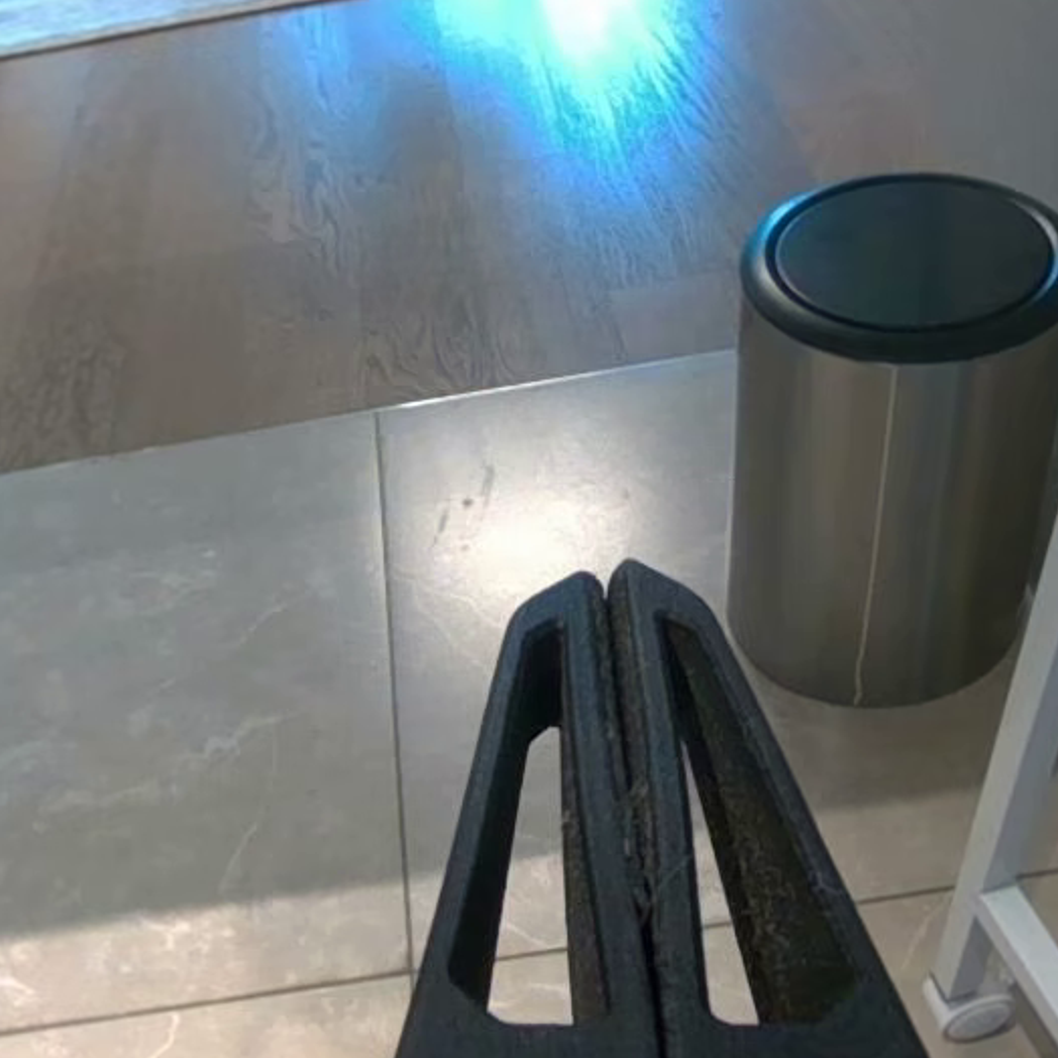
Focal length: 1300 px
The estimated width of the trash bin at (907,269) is 194 millimeters.
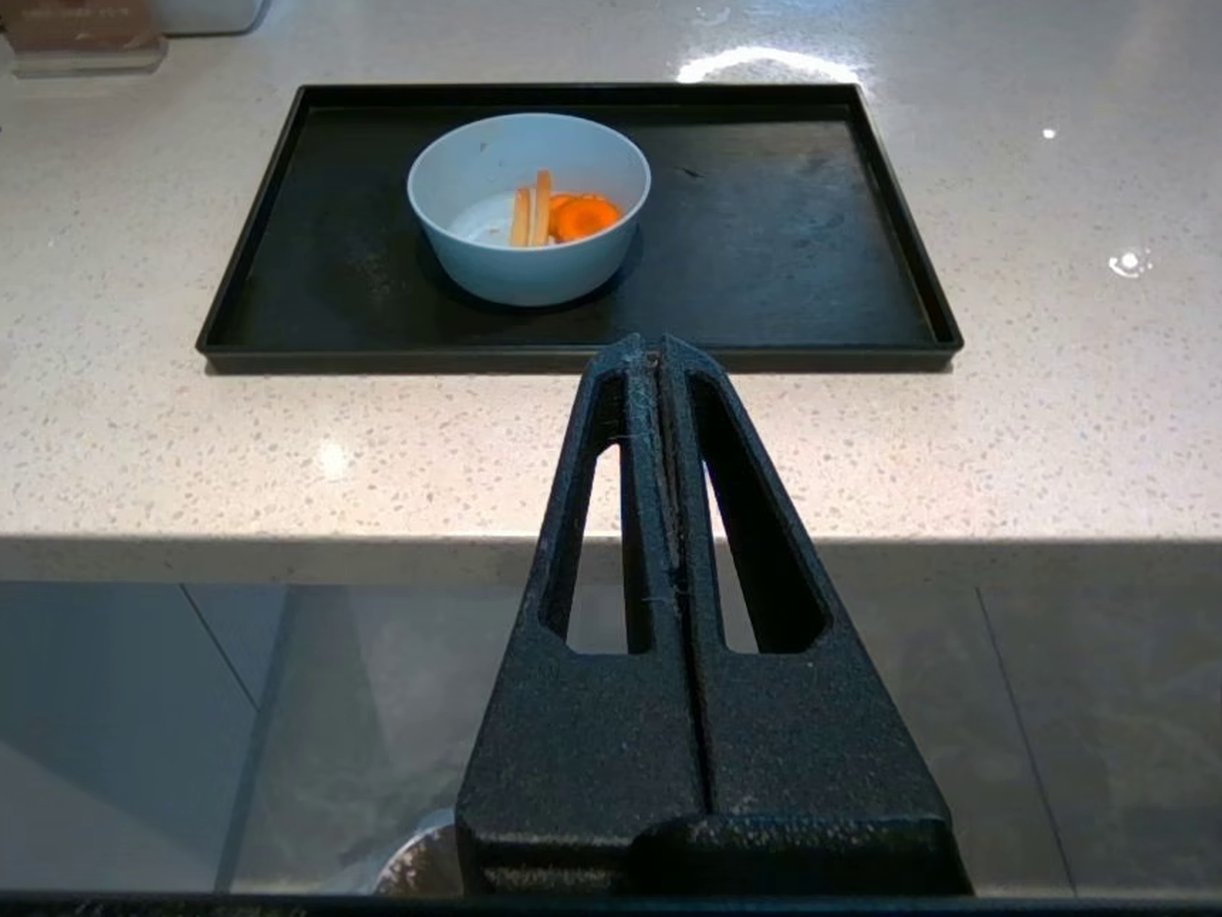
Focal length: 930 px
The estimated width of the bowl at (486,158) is 116 millimeters.
